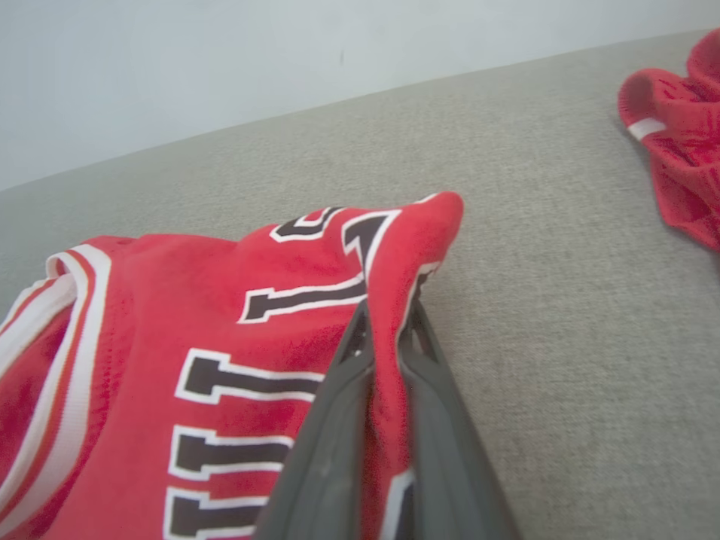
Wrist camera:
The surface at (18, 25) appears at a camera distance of 54 centimeters.
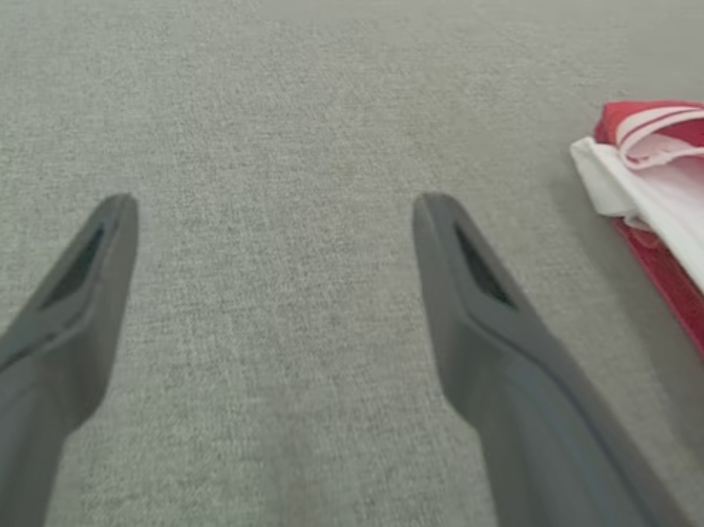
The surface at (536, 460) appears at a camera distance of 7 centimeters.
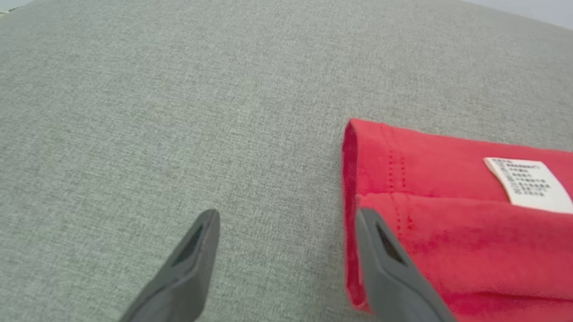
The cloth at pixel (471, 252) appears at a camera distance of 11 centimeters.
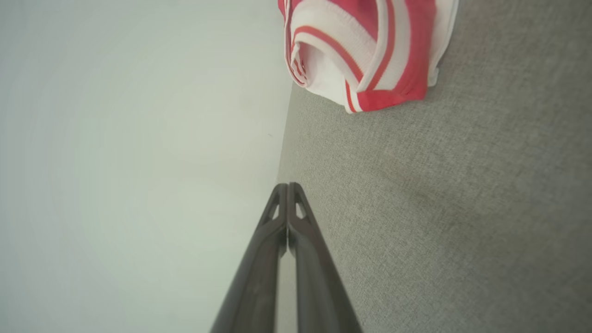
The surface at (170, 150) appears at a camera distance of 52 centimeters.
